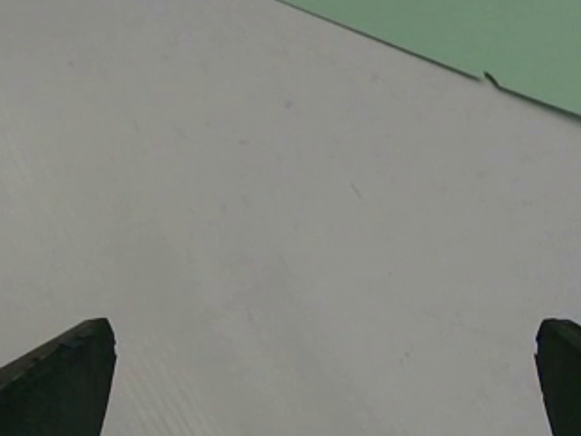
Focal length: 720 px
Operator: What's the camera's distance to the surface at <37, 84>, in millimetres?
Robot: 369mm
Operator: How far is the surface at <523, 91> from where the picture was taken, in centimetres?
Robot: 47.0cm
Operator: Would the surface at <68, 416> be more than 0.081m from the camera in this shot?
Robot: Yep
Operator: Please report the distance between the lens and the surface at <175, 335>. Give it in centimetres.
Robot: 33.7cm
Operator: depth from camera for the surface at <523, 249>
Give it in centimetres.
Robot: 41.9cm
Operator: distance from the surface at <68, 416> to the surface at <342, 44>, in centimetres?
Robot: 35.3cm
